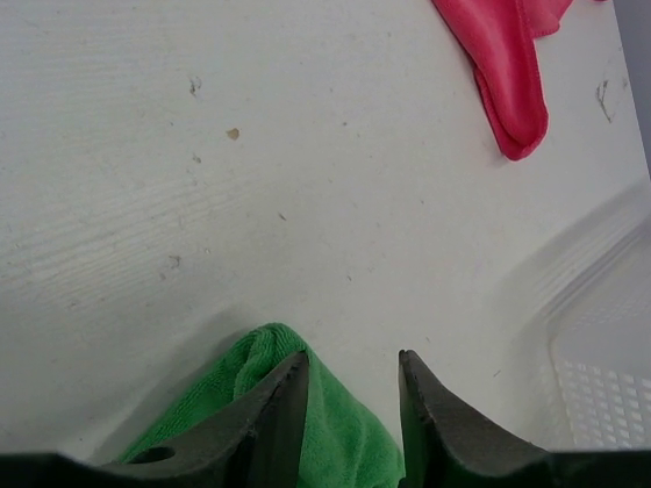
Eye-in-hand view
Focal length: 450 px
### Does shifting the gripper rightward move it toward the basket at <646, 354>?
yes

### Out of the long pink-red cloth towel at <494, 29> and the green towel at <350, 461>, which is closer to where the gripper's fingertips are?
the green towel

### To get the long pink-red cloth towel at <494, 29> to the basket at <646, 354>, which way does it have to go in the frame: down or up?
down

